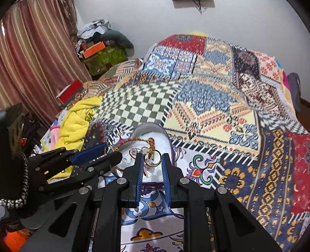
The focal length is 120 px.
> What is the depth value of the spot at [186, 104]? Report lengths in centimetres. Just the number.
21.8
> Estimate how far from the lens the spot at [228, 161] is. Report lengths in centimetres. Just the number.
14.8
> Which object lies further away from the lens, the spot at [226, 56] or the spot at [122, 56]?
spot at [122, 56]
